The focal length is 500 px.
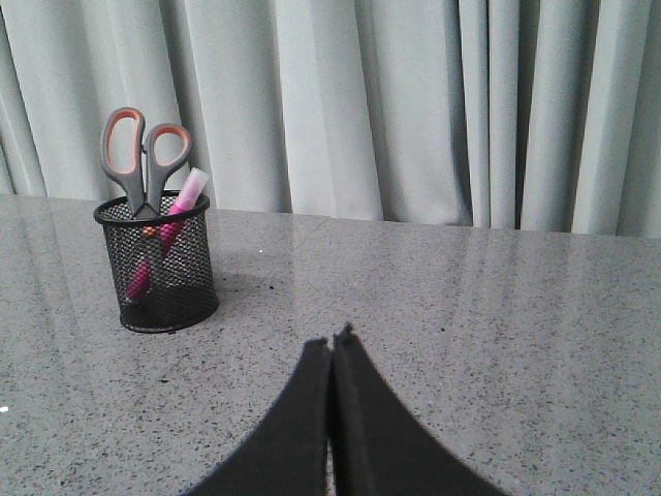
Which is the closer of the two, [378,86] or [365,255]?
[365,255]

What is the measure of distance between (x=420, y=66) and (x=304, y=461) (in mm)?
608

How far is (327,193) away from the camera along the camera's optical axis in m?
0.684

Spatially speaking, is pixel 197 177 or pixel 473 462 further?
pixel 197 177

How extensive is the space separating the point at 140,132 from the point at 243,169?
0.258 meters

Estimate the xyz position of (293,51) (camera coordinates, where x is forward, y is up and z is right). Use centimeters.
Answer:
(62.7, 23.0, -5.0)

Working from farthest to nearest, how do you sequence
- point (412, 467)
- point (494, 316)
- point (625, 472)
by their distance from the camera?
point (494, 316)
point (625, 472)
point (412, 467)

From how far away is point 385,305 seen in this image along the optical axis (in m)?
0.444

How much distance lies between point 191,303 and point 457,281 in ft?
0.803

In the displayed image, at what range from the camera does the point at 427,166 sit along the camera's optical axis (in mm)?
662

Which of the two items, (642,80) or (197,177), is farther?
(642,80)

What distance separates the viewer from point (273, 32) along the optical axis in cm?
65.4

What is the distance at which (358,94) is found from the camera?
635 mm

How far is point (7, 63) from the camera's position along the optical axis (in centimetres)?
76.4

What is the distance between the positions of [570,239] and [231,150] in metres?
0.445

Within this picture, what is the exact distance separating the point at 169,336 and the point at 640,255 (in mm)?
464

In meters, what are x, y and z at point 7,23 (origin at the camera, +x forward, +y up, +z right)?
(0.727, 0.306, -0.467)

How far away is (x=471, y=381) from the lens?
33.8 cm

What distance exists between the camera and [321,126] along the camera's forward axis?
0.651 meters

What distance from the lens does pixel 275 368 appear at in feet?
1.171

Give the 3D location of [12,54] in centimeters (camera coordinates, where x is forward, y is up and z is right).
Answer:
(74.6, 26.8, -47.1)

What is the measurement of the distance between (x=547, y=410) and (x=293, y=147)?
18.57 inches

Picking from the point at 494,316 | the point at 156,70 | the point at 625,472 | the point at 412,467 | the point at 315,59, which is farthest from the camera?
the point at 156,70
